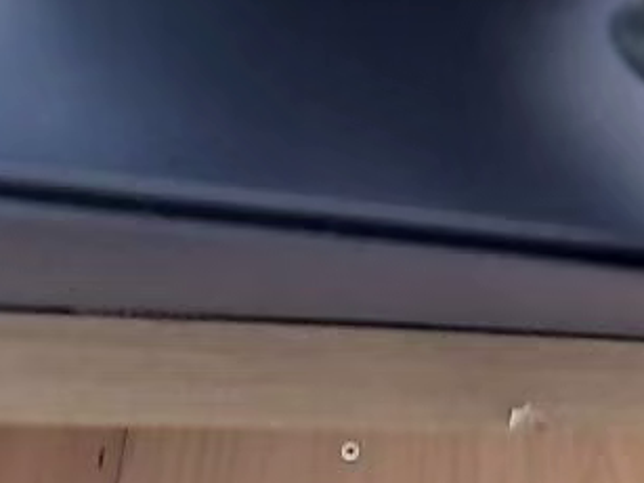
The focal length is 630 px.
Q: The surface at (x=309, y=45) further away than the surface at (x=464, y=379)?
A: nope
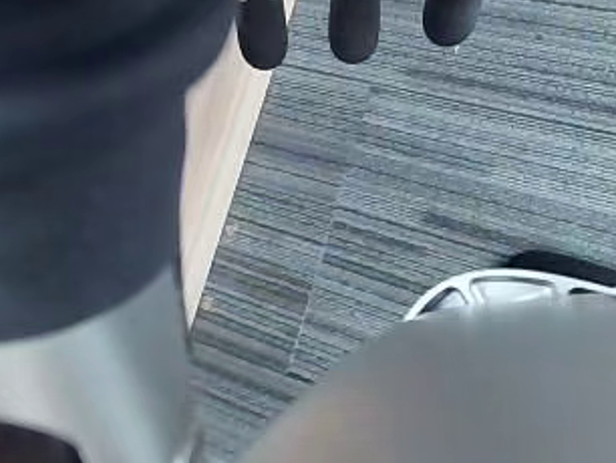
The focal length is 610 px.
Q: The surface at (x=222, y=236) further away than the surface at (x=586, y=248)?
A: yep
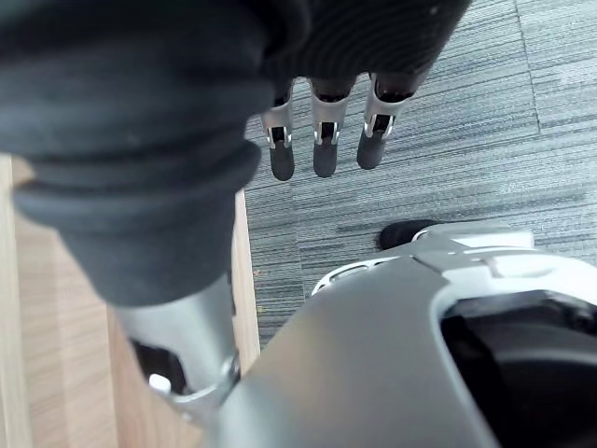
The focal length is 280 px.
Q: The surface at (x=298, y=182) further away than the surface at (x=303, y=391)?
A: yep
